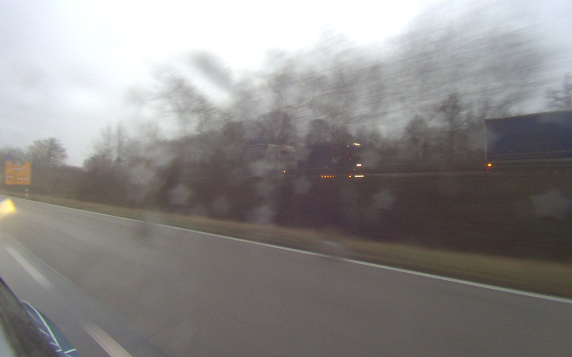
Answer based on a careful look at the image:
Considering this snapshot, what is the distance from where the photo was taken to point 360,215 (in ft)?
34.4

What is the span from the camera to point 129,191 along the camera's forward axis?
80.3 ft

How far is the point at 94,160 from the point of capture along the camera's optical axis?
100 ft

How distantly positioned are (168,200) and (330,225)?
12.2 meters

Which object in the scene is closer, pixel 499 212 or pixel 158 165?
pixel 499 212

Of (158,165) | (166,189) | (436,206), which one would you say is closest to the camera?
(436,206)

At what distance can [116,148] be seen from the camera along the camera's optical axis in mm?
28851

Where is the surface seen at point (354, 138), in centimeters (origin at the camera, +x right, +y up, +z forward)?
(286, 148, 1162)

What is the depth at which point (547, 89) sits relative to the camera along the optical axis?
7570mm

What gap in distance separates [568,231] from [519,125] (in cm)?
290

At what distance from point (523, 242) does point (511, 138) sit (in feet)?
8.84

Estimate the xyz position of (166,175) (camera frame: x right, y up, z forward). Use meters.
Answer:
(-7.39, 0.10, 19.20)

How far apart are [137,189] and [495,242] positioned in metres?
21.7

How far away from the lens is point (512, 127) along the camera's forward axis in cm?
794

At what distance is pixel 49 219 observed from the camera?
41.3 ft

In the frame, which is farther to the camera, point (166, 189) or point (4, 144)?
point (4, 144)

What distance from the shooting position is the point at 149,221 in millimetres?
11072

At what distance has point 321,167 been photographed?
12.1 m

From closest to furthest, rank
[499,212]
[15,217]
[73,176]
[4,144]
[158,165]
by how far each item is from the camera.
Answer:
[499,212] → [15,217] → [158,165] → [73,176] → [4,144]

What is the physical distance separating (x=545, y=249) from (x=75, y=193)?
36.3m

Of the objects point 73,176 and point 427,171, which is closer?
point 427,171

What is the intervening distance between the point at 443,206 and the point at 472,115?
270 centimetres

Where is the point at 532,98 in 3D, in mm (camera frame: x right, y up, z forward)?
(7146, 2200, 8458)
